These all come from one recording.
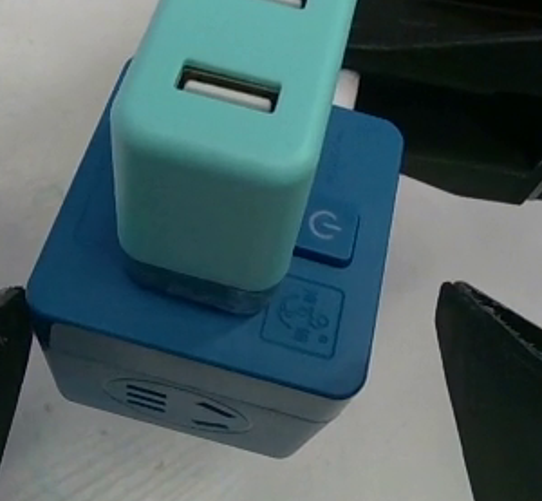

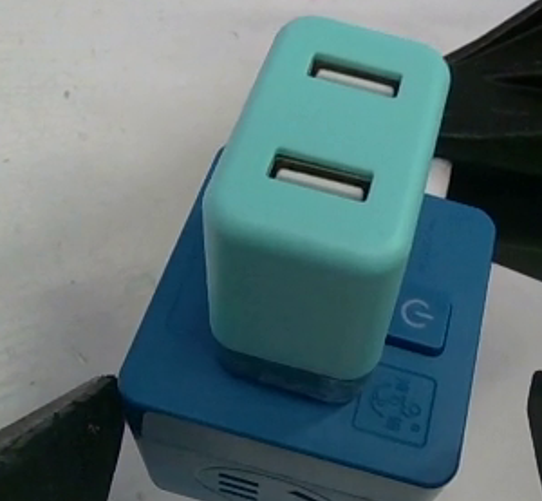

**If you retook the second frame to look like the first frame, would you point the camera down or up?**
down

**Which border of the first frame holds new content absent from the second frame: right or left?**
right

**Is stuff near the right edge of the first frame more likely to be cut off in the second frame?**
yes

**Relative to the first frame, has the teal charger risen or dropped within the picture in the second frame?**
dropped

